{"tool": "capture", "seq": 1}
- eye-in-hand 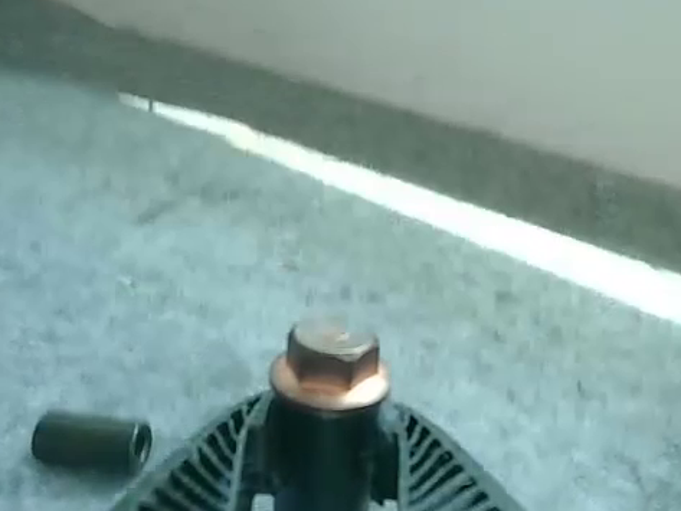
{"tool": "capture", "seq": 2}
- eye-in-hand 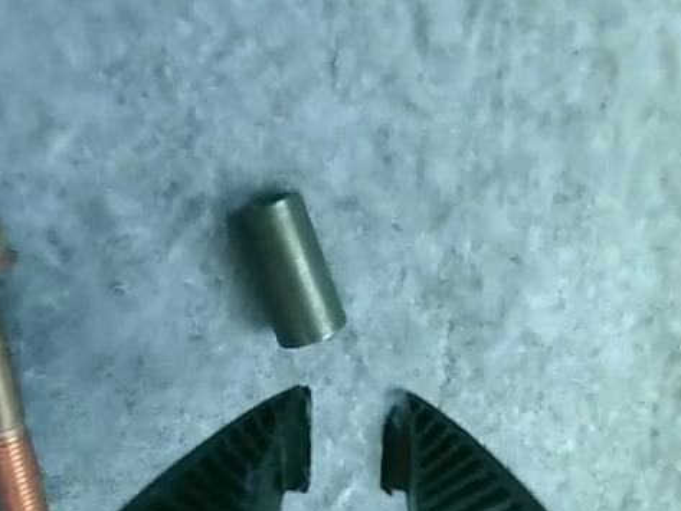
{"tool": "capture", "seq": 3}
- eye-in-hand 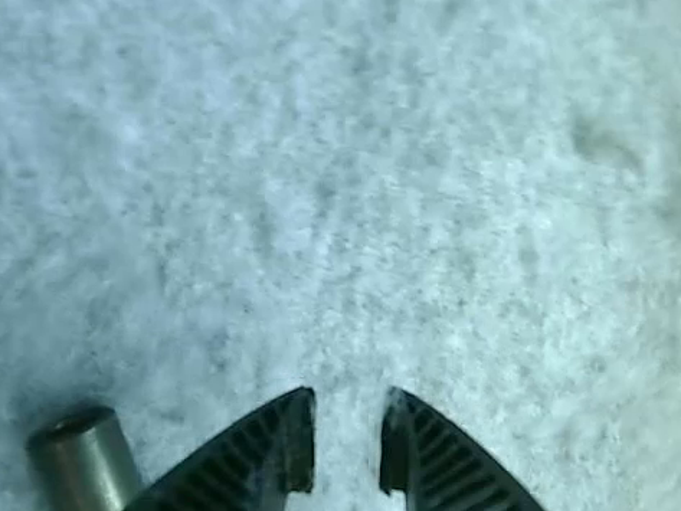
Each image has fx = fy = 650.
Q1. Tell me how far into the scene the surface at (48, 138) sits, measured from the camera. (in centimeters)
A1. about 13.3 centimetres

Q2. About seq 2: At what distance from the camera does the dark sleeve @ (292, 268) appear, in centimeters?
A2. about 14.8 centimetres

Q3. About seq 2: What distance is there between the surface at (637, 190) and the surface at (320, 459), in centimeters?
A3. about 11.8 centimetres

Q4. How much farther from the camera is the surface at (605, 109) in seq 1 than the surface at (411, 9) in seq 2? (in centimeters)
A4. 25.5 centimetres

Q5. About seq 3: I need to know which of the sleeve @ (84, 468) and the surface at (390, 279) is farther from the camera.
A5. the surface at (390, 279)

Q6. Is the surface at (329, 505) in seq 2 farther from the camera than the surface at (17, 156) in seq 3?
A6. yes

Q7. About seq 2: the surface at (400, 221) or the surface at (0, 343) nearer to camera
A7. the surface at (0, 343)

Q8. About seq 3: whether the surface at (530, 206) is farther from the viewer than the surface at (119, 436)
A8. yes

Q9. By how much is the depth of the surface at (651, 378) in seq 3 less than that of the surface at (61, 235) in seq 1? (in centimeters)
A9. 12.9 centimetres

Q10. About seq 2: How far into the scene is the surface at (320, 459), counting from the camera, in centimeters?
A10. about 17.2 centimetres

